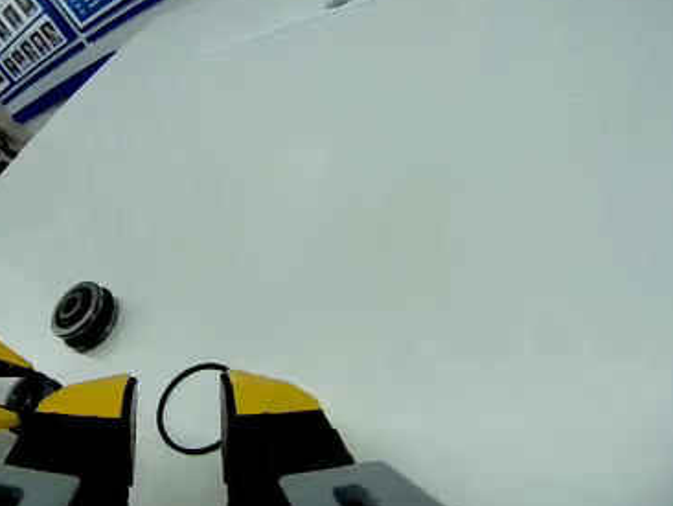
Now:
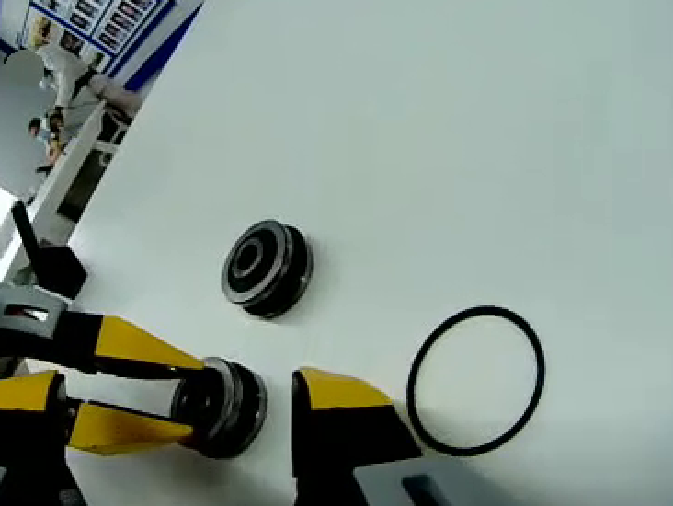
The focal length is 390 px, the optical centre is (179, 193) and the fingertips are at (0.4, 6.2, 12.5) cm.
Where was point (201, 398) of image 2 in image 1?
[25, 397]
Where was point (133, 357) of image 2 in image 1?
out of view
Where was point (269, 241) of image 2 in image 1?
[87, 296]
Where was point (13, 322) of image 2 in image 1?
out of view
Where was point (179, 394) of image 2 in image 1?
[13, 391]
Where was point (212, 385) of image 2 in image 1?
[32, 385]
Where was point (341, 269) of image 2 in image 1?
[135, 325]
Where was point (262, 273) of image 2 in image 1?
[78, 317]
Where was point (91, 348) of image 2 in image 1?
out of view
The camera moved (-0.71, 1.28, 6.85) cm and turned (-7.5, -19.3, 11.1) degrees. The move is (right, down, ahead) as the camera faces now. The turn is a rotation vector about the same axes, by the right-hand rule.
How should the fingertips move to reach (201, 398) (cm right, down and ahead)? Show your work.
Match in image 1: (25, 397)
Lens distortion: too large to triangulate
Depth: about 13.9 cm
Right of the camera: about 0.9 cm
Down from the camera: about 8.1 cm
Offset = (right, down, depth) - fingertips = (0.9, 8.1, 13.9) - (0.4, 6.2, 12.5) = (0.5, 1.9, 1.4) cm
If I closed now, would that point be between the fingertips? no
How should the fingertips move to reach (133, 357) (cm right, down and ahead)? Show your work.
Match in image 1: out of view, so can't triangulate
Depth: about 14.8 cm
Right of the camera: about -1.9 cm
Down from the camera: about 6.7 cm
Offset = (right, down, depth) - fingertips = (-1.9, 6.7, 14.8) - (0.4, 6.2, 12.5) = (-2.3, 0.5, 2.3) cm
If I closed now, would that point be between the fingertips? no
